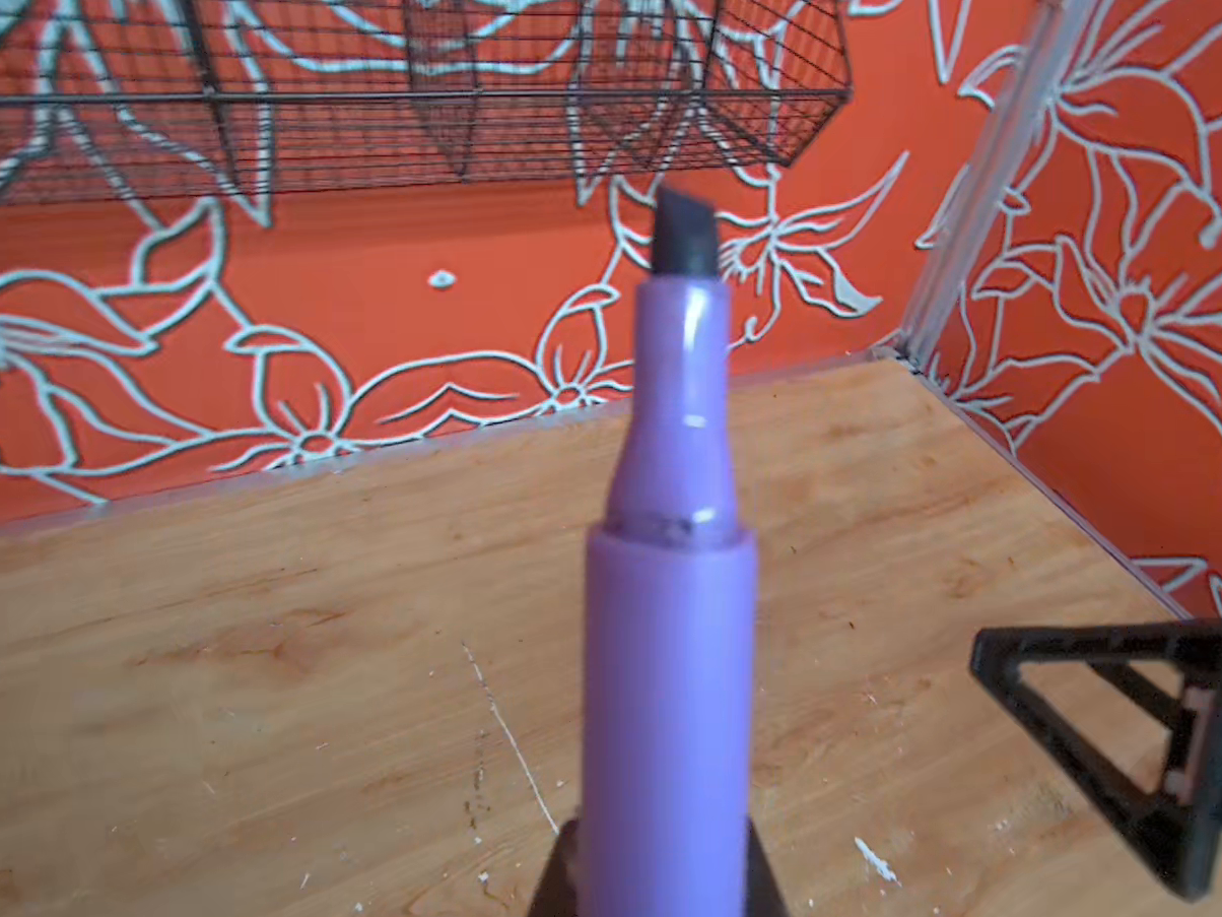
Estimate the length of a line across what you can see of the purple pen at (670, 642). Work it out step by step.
Physical span ≈ 1.2 cm
Edge pixels: (586, 640), (751, 645)
Apparent span = sqrt((751 - 586)^2 + (645 - 640)^2) = 165 px
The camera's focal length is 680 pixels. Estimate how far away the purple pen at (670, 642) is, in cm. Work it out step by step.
Distance = focal length * physical span / apparent span = 680 * 1.2 / 165 = 4.9 cm
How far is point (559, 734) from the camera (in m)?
0.442
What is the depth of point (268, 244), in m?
0.484
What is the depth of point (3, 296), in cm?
43.3
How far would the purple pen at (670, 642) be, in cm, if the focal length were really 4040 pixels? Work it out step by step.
Distance = focal length * physical span / apparent span = 4040 * 1.2 / 165 = 29.4 cm
